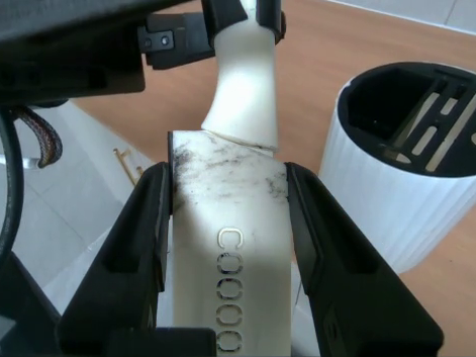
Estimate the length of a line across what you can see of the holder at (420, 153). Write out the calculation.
Real size: about 15.9 cm
Edge pixels: (346, 83), (474, 204)
Apparent size = sqrt((474 - 346)^2 + (204 - 83)^2) = 176 px
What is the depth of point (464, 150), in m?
0.274
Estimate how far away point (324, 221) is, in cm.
11.1
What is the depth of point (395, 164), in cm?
27.0
